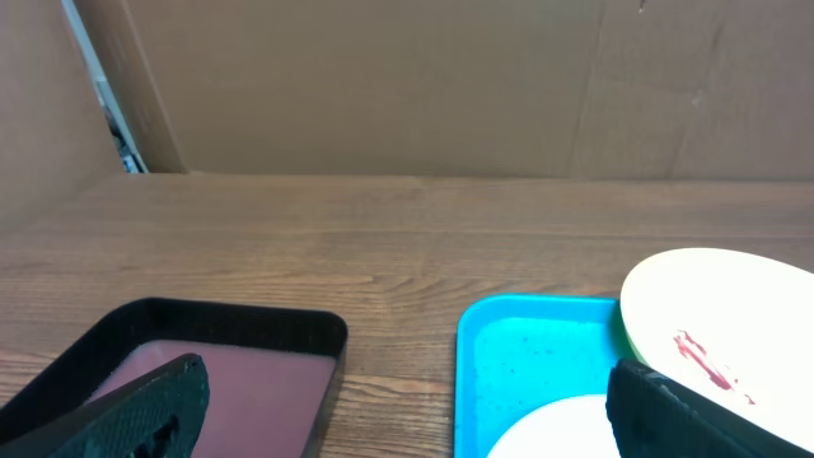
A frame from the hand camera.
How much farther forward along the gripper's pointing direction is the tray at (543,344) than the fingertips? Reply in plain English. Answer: 7 inches forward.
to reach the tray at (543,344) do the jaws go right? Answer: yep
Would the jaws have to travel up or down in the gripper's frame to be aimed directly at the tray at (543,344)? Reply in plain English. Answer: It's down.
